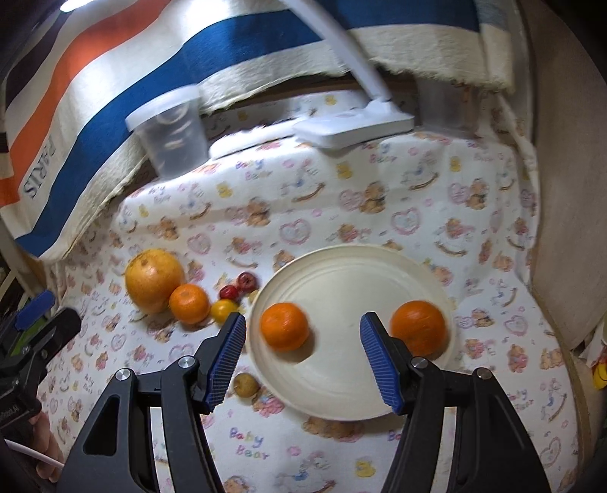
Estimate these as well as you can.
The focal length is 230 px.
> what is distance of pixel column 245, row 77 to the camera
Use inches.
8.0
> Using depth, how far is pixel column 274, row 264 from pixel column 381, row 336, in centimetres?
21.5
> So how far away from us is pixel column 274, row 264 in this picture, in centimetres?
29.4
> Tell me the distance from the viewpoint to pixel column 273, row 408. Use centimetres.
16.8
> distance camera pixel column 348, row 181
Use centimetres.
23.4
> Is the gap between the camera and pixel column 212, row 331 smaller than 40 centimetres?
yep
